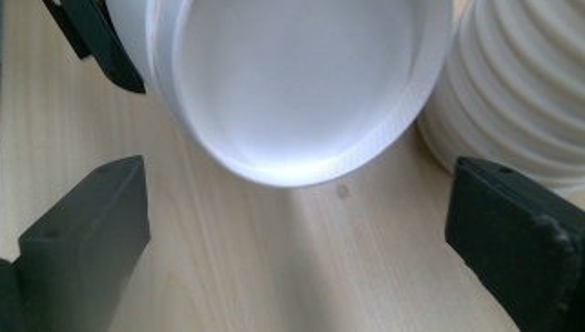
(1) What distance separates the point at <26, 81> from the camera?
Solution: ~18.8 cm
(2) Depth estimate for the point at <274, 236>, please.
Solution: ~17.0 cm
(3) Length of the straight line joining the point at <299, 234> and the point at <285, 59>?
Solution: ~10.4 cm
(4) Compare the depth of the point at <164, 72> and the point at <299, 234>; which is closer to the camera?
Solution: The point at <164, 72>
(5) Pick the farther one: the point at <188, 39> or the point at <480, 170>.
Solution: The point at <480, 170>
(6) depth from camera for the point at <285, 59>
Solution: ~8.1 cm
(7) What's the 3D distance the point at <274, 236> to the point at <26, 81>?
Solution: ~14.7 cm
